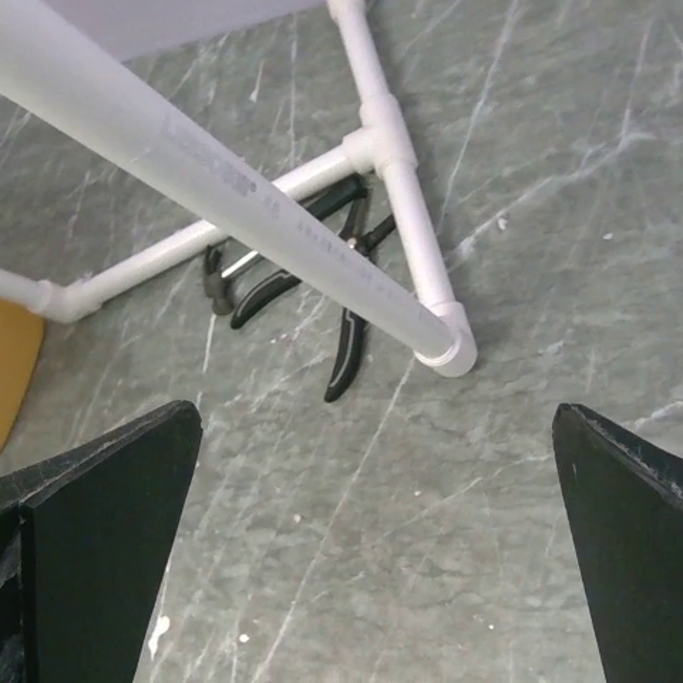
Say right or left: where are the gripper jaws relative to the pliers at (252, 299) in the photo?
Right.
Which way, closer to the camera or farther from it, must the pliers at (252, 299) be carried to arrive at the white pipe at (4, 39)?
Closer.
Say left or right: where is the gripper relative to the white pipe at (4, 39) in the picture?
Right.
Measured from the white pipe at (4, 39), is the pliers at (252, 299) up or down in the camera frame?
Down.
